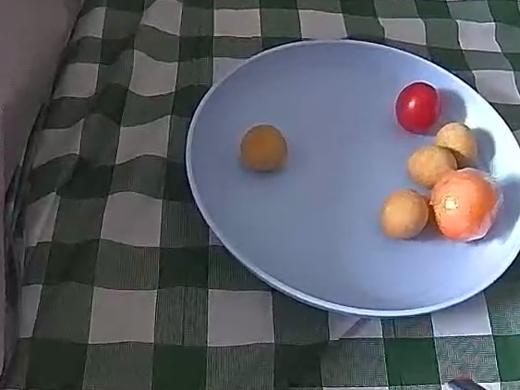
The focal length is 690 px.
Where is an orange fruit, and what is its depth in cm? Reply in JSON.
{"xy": [465, 199], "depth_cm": 34.5}
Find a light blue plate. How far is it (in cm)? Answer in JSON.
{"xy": [306, 224], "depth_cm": 36.7}
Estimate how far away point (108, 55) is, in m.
0.44
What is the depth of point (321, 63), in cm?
42.2
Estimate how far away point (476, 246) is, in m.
0.35
